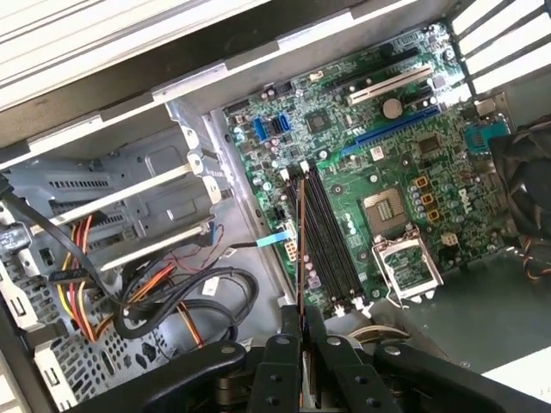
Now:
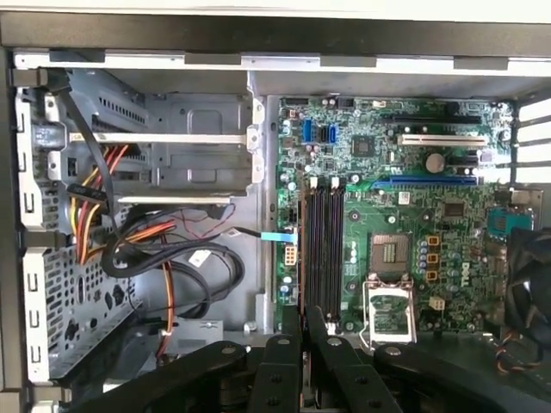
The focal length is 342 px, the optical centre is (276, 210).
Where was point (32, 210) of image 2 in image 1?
[24, 312]
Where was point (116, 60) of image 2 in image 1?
[40, 145]
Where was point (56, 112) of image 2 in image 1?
[9, 214]
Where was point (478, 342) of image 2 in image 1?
[504, 259]
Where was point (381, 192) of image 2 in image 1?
[353, 156]
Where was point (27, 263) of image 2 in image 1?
[40, 362]
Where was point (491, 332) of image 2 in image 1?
[512, 245]
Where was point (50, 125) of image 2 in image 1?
[9, 227]
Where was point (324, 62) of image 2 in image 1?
[230, 65]
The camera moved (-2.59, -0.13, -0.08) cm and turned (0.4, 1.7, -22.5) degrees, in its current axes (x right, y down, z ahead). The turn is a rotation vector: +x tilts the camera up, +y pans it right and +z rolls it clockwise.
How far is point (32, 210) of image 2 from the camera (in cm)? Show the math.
Same point in image 1: (24, 312)
Lens distortion: small
Corrected for the turn = (24, 312) rotated by (-0.4, -1.7, 22.5) degrees = (-13, 208)
Shift in x = -13 - 32 = -45 px
Pixels from centre = -13 - 276 = -289 px
Depth = (focal length · move right - pixels from centre · move ahead) / shift = (342 · (-2.59) - (-289) · (-0.08)) / (-45) = (-885.78 - 23.12) / (-45) = -908.9 / (-45) = 20.2 cm
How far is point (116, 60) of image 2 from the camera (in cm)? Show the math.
Same point in image 1: (40, 145)
Lens distortion: small
Corrected for the turn = (40, 145) rotated by (-0.4, -1.7, 22.5) degrees = (69, 57)
Shift in x = 69 - 116 = -47 px
Pixels from centre = 69 - 276 = -207 px
Depth = (focal length · move right - pixels from centre · move ahead) / shift = (342 · (-2.59) - (-207) · (-0.08)) / (-47) = (-885.78 - 16.56) / (-47) = -902.34 / (-47) = 19.2 cm
